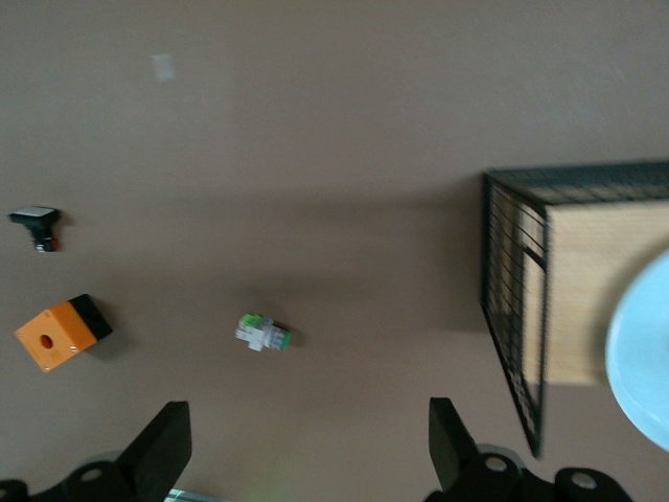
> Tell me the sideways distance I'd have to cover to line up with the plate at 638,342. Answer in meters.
Right by 0.230 m.
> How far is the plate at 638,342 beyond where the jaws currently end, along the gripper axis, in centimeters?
13.0 cm.
